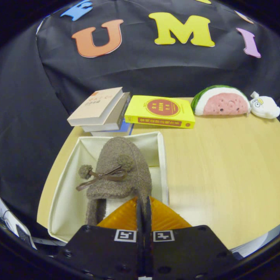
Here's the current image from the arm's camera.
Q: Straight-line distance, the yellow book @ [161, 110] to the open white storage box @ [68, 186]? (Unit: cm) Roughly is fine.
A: Best guess: 42 centimeters.
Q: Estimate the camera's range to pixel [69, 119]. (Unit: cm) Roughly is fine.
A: 43 centimeters from the camera.
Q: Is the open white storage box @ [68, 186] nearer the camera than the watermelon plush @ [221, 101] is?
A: Yes.
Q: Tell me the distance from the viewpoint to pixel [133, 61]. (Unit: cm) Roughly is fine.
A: Looks like 59 centimeters.
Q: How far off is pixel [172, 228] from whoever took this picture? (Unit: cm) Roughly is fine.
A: The camera is 7 centimeters from pixel [172, 228].
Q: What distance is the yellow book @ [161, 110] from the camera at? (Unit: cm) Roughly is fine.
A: Depth: 47 centimeters.
